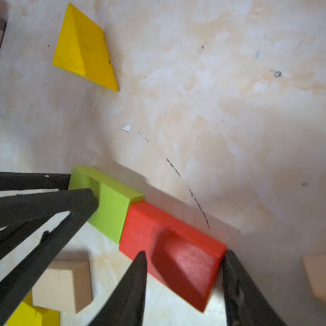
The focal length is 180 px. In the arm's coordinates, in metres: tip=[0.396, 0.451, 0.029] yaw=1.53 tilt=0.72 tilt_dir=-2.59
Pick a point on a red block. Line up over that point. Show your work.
Red block: pixel (171, 239)
Going straight down, the gripper lands at: (179, 264)
Gap right in the picture ≈ -0.004 m
Gap up in the picture ≈ 0.011 m
Picture right, in the arm's axes = (cos(yaw), sin(yaw)) = (cos(1.53), sin(1.53)) = (0.041, 0.999)
Picture up, in the arm's axes = (-sin(yaw), cos(yaw)) = (-0.999, 0.041)
Move = gap right * picture right + gap up * picture up = -0.004 * (0.041, 0.999) + 0.011 * (-0.999, 0.041) = (-0.011, -0.004) m
Goal = tip + move = (0.396, 0.451) + (-0.011, -0.004) = (0.385, 0.447) m
Length of the move = sqrt((-0.011)^2 + (-0.004)^2) = 0.012 m
Lined up before moving (within 0.02 m)? 0.012 < 0.02, so yes
